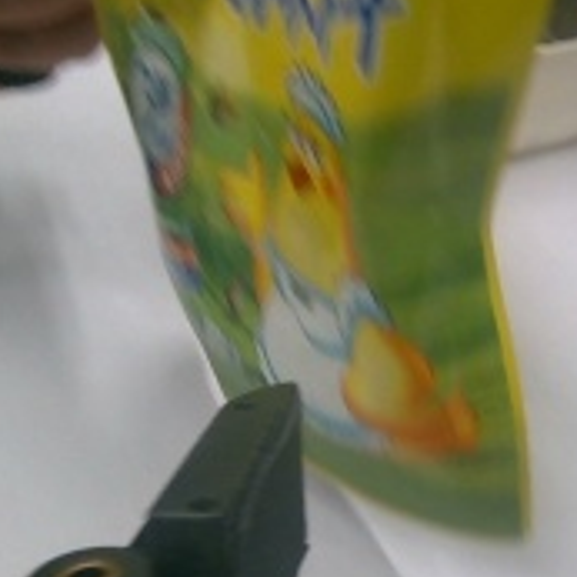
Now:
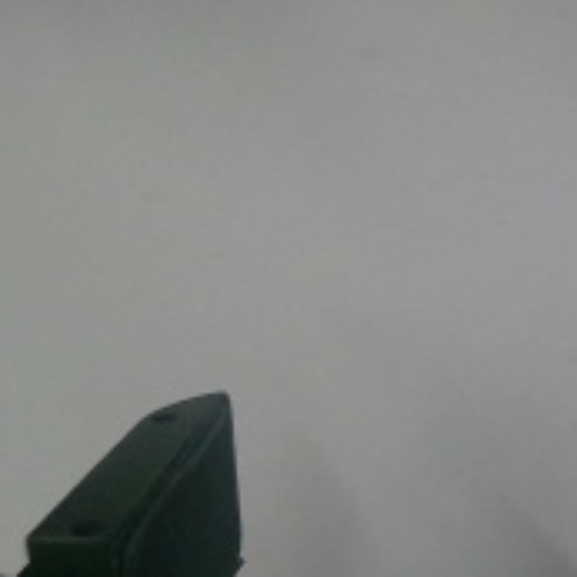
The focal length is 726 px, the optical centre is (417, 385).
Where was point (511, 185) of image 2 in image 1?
[531, 430]
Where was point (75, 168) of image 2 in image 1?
[156, 383]
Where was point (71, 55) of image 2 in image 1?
[162, 272]
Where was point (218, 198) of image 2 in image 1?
hidden
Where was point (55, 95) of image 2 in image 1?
[145, 310]
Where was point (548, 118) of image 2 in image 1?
[567, 365]
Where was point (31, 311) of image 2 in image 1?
[108, 521]
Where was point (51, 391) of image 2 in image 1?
out of view
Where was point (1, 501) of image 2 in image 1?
out of view
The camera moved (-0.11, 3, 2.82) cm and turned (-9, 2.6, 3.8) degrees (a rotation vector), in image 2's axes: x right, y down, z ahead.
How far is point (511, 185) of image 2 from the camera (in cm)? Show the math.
In image 1: (531, 430)
Lens distortion: small
Without the rotation = (531, 430) rotated by (9, -2.6, -3.8) degrees = (497, 309)
Parallax in y = 309 - 185 = 124 px
Pixels from centre = 309 - 385 = -76 px
Depth = (focal length * move down - pixels from centre * move ahead) / parallax = (726 * 3 - (-76) * 2.82) / 124 = (2178 - (-214.32)) / 124 = 2392.32 / 124 = 19.3 cm
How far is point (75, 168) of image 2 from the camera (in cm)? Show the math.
In image 1: (156, 383)
Lens distortion: small
Without the rotation = (156, 383) rotated by (9, -2.6, -3.8) degrees = (112, 286)
Parallax in y = 286 - 168 = 118 px
Pixels from centre = 286 - 385 = -99 px
Depth = (focal length * move down - pixels from centre * move ahead) / parallax = (726 * 3 - (-99) * 2.82) / 118 = (2178 - (-279.18)) / 118 = 2457.18 / 118 = 20.8 cm
